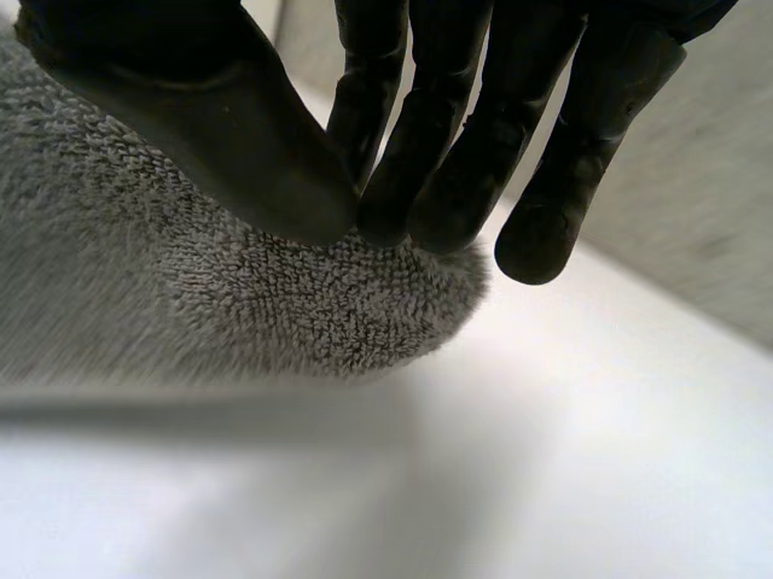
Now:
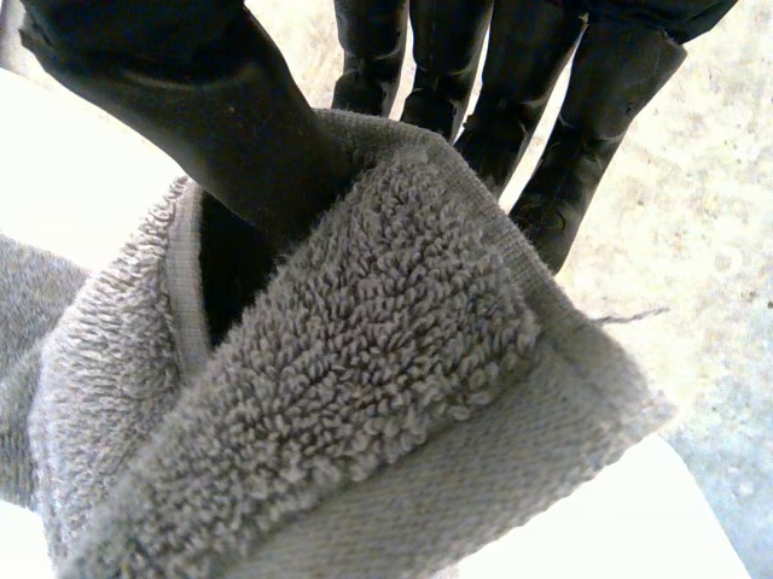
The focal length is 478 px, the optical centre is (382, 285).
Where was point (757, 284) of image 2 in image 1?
out of view
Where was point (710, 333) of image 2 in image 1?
out of view
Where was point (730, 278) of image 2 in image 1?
out of view
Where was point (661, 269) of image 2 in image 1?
out of view
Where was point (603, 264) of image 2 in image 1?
out of view
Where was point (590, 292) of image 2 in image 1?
out of view
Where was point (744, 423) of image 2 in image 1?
out of view
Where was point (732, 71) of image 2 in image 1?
out of view
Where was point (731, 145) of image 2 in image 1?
out of view
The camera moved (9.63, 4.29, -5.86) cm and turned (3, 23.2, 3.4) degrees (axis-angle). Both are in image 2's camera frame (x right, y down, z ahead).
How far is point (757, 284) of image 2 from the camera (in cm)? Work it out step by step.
Same point in image 1: out of view, so can't triangulate
Depth ~ 56.0 cm
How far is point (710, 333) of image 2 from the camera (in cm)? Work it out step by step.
Same point in image 1: out of view, so can't triangulate
Depth ~ 58.5 cm
